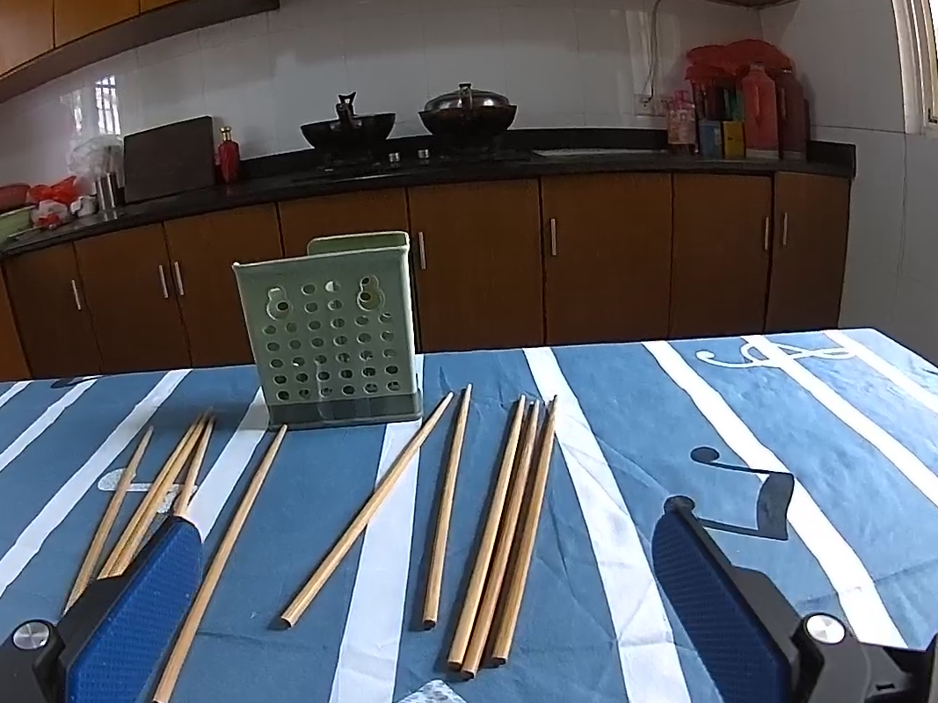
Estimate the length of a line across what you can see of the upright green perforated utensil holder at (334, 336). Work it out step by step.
Real span: about 12.8 cm
Edges: (249, 342), (414, 324)
Span in pixels = sqrt((414 - 249)^2 + (342 - 324)^2) = 166 px
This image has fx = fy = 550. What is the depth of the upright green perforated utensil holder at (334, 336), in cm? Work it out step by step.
Distance = focal length * real span / span in pixels = 550 * 12.8 / 166 = 42.4 cm
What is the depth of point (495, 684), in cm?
20.7
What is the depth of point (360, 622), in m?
0.25
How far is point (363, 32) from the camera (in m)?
1.76
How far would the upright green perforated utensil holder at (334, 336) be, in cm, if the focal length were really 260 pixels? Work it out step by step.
Distance = focal length * real span / span in pixels = 260 * 12.8 / 166 = 20.0 cm
